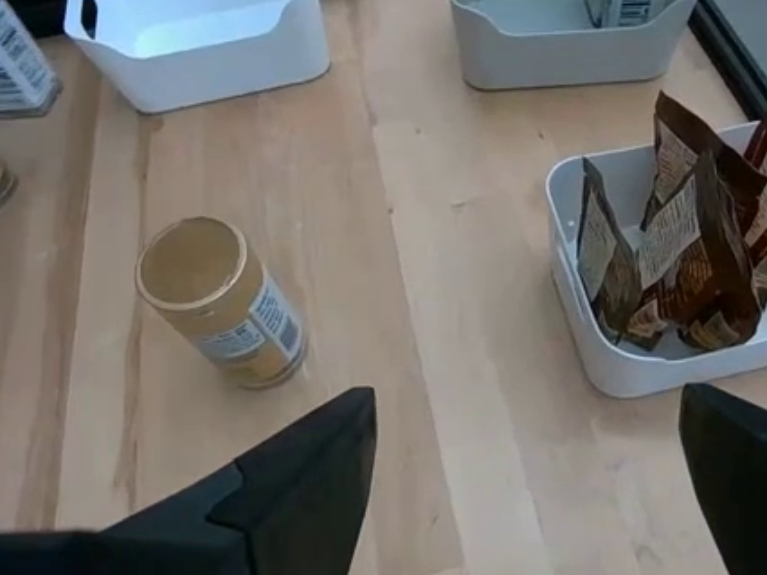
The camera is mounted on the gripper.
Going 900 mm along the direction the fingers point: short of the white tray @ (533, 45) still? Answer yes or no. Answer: no
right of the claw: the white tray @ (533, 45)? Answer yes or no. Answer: yes
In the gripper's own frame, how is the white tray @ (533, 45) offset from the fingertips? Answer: right 37 mm, up 90 mm and forward 395 mm
